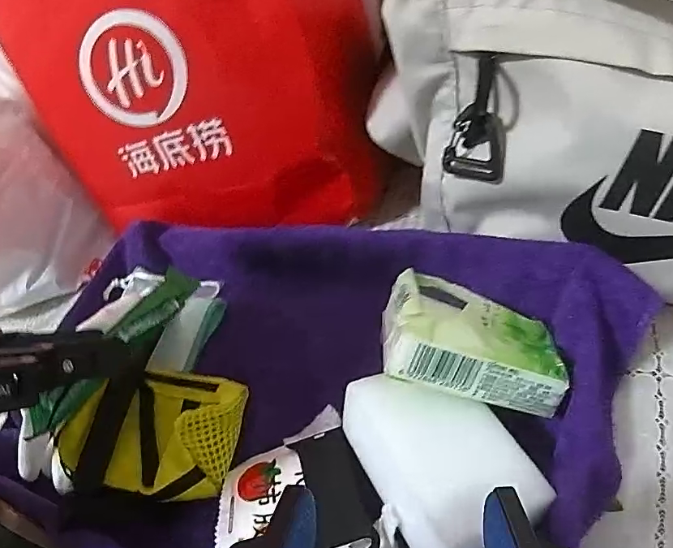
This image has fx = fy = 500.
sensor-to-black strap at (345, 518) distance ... 17.7 cm.
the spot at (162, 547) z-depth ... 20.0 cm.
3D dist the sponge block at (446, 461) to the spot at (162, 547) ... 14.1 cm.
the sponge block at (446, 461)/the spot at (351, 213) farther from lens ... The spot at (351, 213).
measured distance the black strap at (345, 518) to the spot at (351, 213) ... 20.7 cm.
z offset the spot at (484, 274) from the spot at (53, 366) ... 5.6 cm.
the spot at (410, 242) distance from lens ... 26.8 cm.
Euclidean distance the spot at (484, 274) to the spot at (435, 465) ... 11.4 cm.
